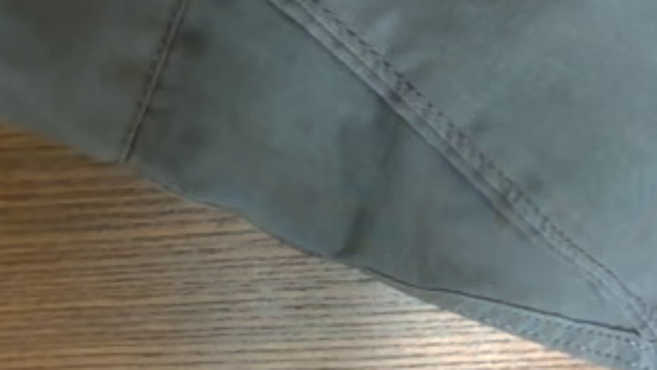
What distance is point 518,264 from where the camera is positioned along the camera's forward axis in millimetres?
187

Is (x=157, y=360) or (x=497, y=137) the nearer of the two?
(x=497, y=137)

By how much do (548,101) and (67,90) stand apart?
0.379 ft

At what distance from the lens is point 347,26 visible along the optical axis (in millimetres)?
161

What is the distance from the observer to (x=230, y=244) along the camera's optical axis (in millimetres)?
185

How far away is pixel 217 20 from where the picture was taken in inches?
6.32

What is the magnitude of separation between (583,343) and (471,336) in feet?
0.105

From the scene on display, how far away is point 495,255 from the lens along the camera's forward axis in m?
0.186

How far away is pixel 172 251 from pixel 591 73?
4.49 inches

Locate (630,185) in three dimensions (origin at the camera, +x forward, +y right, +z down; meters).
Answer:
(0.177, 0.076, 0.000)

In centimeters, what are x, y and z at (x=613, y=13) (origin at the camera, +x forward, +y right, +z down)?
(16.0, 6.4, -3.8)

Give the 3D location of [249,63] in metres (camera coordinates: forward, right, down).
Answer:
(0.165, -0.019, -0.028)

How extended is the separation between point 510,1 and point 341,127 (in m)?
0.048

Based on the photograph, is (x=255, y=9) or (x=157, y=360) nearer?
(x=255, y=9)

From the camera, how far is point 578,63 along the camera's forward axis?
165 millimetres

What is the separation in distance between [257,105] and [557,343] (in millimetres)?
108

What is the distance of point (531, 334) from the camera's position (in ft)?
0.644

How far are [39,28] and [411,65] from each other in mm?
87

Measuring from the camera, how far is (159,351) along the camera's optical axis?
0.199 metres

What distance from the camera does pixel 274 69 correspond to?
0.165 metres
